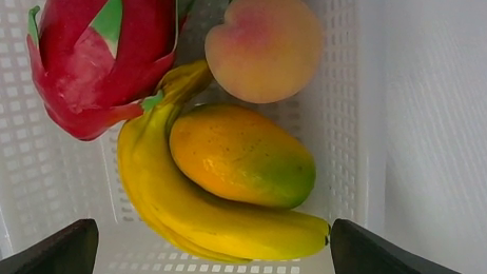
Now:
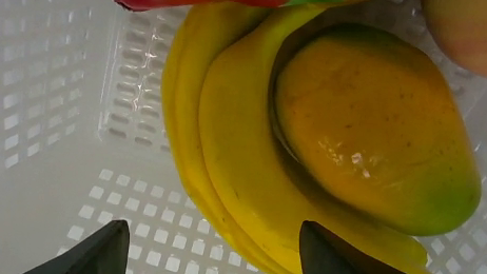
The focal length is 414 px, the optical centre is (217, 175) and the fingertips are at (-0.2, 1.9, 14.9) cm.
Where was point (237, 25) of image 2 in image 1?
[139, 130]
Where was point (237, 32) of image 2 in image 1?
[139, 133]
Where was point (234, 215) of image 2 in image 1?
[167, 224]
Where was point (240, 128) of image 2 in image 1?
[149, 176]
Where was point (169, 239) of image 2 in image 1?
[172, 268]
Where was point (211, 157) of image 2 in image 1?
[144, 197]
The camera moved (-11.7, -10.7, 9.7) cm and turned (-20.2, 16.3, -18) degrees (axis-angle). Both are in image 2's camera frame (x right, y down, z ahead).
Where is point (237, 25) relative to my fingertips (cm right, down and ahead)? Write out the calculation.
In image 1: (139, 130)
Lens distortion: small
Corrected for the turn = (139, 130) rotated by (20.2, -16.3, 18) degrees = (37, -93)
Disparity in x = 37 - 237 = -200 px
Pixels from centre = 37 - 217 = -180 px
Depth = (focal length · move right - pixels from centre · move ahead) / disparity = (414 · (-11.7) - (-180) · 9.7) / (-200) = (-4843.8 - (-1746)) / (-200) = -3097.8 / (-200) = 15.5 cm
Right of the camera = (x - centre x) · depth / focal length = (237 - 217) · 15.5 / 414 = 0.7 cm
Down from the camera = (y - centre y) · depth / focal length = (25 - 175) · 15.5 / 414 = -5.6 cm
From the fingertips = (right, down, depth) - fingertips = (0.7, -5.6, 15.5) - (-0.2, 1.9, 14.9) = (0.9, -7.5, 0.6) cm
Between the fingers? no
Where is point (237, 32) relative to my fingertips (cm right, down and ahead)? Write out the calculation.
In image 1: (139, 133)
Lens distortion: small
Corrected for the turn = (139, 133) rotated by (20.2, -16.3, 18) degrees = (36, -89)
Disparity in x = 36 - 237 = -201 px
Pixels from centre = 36 - 217 = -181 px
Depth = (focal length · move right - pixels from centre · move ahead) / disparity = (414 · (-11.7) - (-181) · 9.7) / (-201) = (-4843.8 - (-1755.7)) / (-201) = -3088.1 / (-201) = 15.4 cm
Right of the camera = (x - centre x) · depth / focal length = (237 - 217) · 15.4 / 414 = 0.7 cm
Down from the camera = (y - centre y) · depth / focal length = (32 - 175) · 15.4 / 414 = -5.3 cm
From the fingertips = (right, down, depth) - fingertips = (0.7, -5.3, 15.4) - (-0.2, 1.9, 14.9) = (0.9, -7.2, 0.5) cm
Between the fingers? no
